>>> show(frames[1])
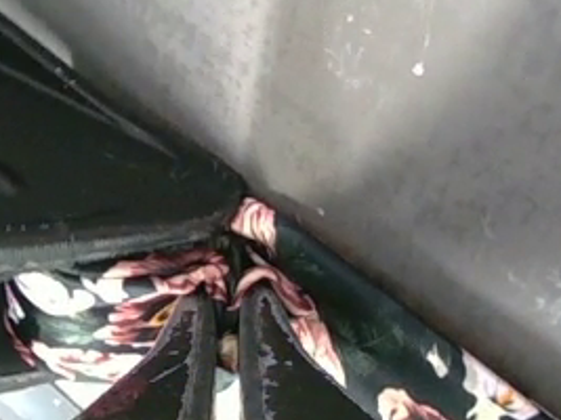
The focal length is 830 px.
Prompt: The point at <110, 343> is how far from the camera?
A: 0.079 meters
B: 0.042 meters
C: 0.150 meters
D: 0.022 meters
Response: C

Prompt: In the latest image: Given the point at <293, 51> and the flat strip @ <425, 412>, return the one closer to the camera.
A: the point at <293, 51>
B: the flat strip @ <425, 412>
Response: A

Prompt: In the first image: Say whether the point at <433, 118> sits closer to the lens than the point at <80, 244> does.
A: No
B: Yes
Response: B

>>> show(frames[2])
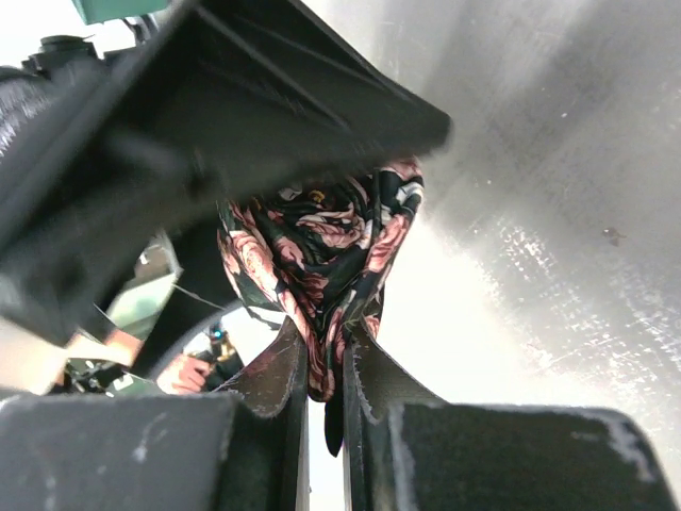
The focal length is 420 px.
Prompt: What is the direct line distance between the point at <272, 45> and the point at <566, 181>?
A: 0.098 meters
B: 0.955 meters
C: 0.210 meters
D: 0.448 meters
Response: A

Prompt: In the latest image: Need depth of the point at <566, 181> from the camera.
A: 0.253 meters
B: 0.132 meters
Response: B

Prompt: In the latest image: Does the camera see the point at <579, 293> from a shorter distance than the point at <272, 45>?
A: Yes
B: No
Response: B

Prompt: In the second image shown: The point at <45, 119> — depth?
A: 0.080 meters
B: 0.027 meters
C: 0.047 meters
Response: A

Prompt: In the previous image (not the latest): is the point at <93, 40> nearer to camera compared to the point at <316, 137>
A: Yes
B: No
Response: B

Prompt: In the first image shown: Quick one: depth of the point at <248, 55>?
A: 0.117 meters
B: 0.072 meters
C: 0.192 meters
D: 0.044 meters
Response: A

